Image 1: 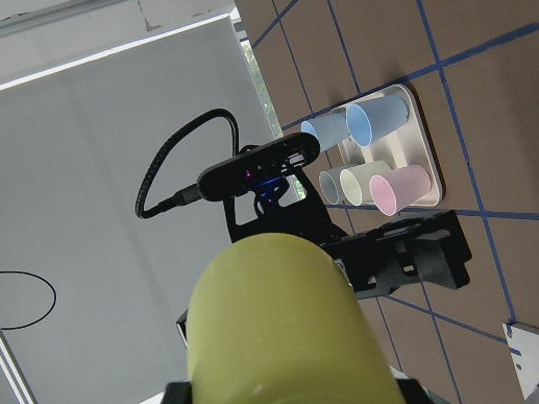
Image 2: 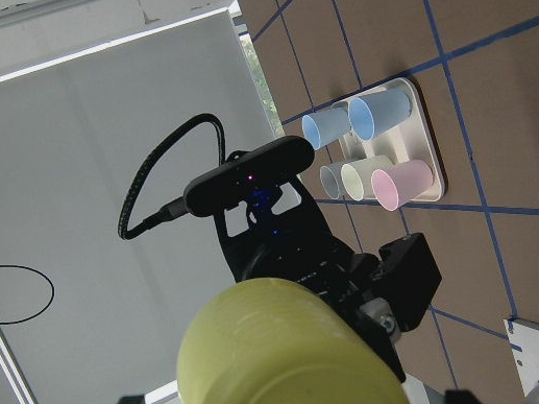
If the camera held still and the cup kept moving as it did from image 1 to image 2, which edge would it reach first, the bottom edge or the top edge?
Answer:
The top edge.
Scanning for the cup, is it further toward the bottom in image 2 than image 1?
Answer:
No.
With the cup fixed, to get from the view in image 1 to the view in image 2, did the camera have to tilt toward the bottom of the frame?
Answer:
Yes.
